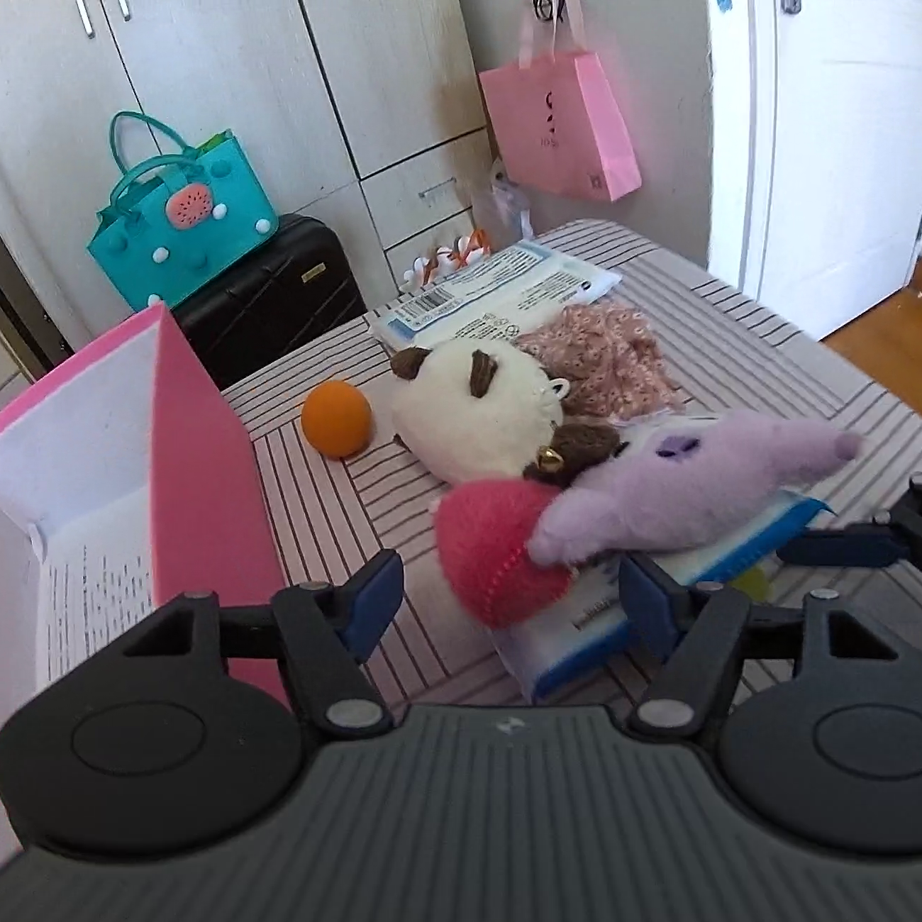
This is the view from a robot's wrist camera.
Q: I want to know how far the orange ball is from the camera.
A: Around 274 mm
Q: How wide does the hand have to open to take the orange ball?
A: Around 39 mm
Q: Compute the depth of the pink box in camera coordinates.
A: Around 285 mm
